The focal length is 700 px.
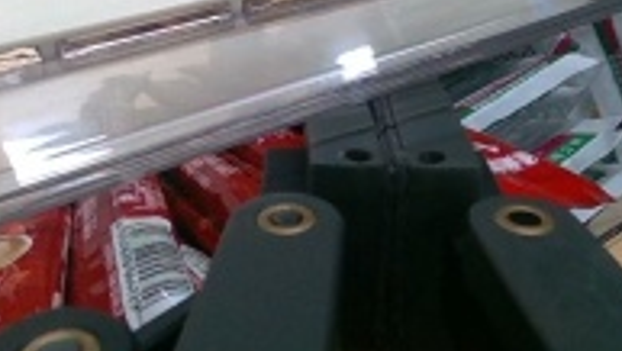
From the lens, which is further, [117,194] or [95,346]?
[117,194]

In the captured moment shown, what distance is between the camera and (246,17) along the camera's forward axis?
0.538ft

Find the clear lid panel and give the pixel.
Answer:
[124,136]

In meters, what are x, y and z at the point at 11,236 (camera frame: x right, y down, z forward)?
(-0.060, 0.012, 0.142)

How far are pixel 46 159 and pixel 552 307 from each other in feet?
0.204

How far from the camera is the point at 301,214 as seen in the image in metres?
0.080

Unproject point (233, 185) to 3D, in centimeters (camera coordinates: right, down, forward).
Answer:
(-1.7, 0.2, 15.7)

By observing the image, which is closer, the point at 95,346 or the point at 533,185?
the point at 95,346

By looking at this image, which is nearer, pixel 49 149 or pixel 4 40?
pixel 49 149

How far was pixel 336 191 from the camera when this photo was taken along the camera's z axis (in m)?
0.088

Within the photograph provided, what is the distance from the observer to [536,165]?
0.501ft

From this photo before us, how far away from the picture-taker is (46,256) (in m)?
0.136

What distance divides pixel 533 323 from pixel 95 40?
0.376 feet

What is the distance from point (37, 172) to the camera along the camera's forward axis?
85mm

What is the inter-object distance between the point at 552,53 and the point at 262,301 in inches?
7.49

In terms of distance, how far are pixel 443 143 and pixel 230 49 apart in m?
0.058

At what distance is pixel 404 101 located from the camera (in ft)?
0.344

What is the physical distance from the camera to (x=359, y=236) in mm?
89
